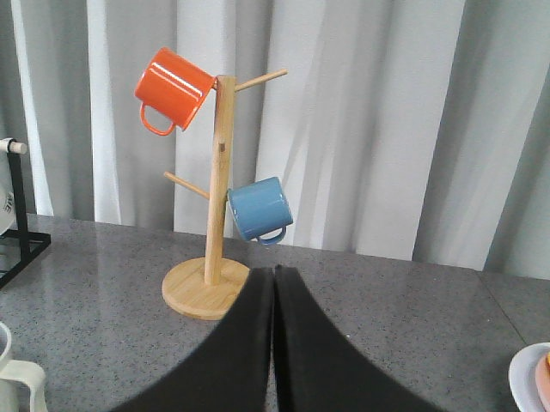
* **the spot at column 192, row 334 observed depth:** 0.505 meters.
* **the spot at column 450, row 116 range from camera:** 0.648 meters.
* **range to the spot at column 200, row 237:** 0.719 meters.
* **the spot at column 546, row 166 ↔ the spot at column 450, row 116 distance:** 0.178 meters.
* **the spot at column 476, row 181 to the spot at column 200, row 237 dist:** 0.450 meters.
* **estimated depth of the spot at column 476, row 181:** 0.655 meters.
